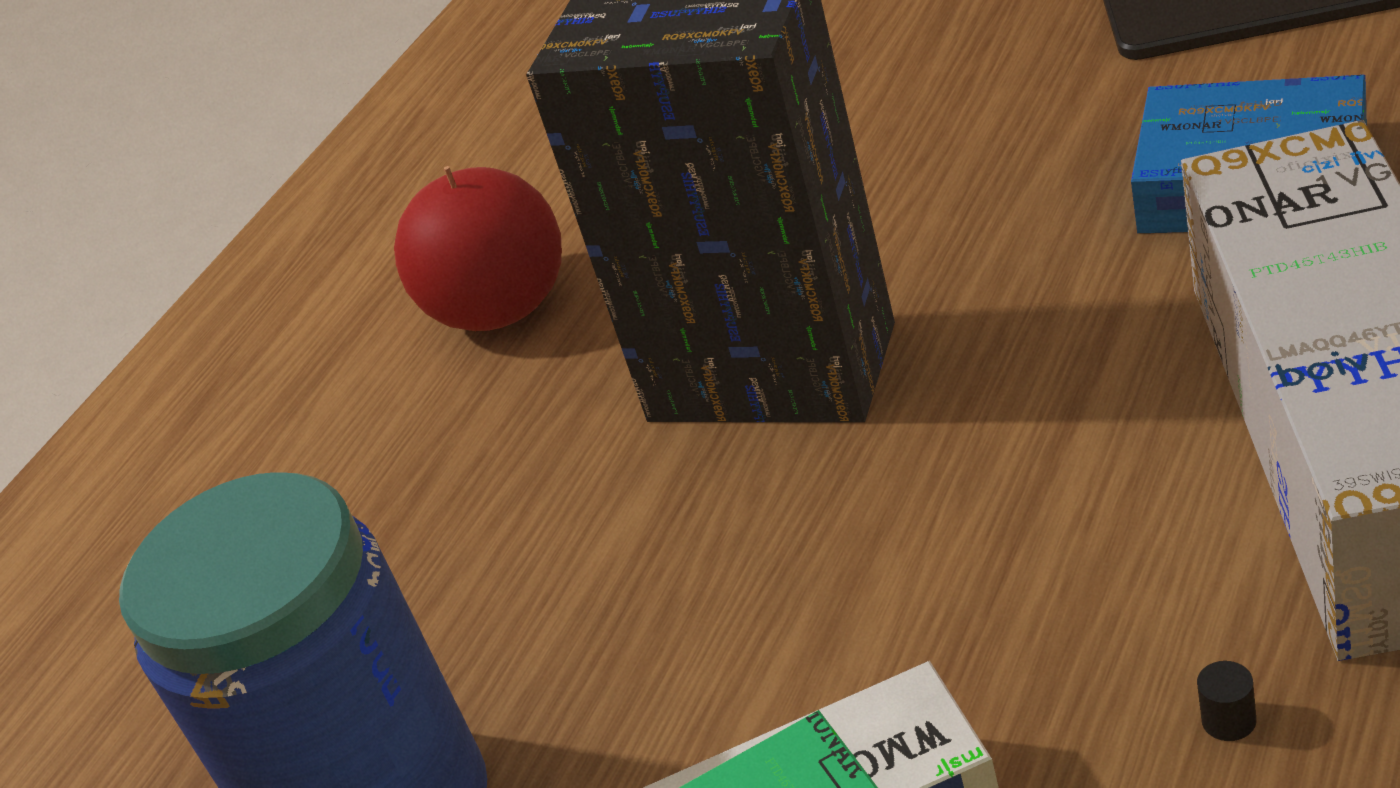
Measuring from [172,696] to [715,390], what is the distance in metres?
0.271

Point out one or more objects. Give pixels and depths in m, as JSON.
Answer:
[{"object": "box", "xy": [1314, 352], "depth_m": 0.631}, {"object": "cap", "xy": [1227, 700], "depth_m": 0.592}]

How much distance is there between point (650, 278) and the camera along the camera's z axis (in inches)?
29.00

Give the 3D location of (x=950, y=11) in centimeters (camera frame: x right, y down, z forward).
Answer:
(12.9, -19.6, 98.3)

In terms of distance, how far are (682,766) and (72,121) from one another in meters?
2.638

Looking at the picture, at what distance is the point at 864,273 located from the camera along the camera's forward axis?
758mm

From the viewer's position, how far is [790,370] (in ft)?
2.460

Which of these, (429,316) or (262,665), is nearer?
(262,665)

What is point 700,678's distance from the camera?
2.223ft

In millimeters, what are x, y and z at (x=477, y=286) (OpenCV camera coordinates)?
(-96, -46, 826)

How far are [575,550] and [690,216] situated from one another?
0.138 meters

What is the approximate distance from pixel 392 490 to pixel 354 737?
22.2 centimetres

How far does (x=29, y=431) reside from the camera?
2.401 metres

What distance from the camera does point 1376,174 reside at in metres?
0.694

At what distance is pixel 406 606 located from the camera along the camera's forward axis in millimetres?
612

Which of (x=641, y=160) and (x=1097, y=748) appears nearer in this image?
(x=1097, y=748)

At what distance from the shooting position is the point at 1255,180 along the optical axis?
0.708 m

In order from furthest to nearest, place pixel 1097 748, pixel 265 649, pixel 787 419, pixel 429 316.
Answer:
pixel 429 316, pixel 787 419, pixel 1097 748, pixel 265 649
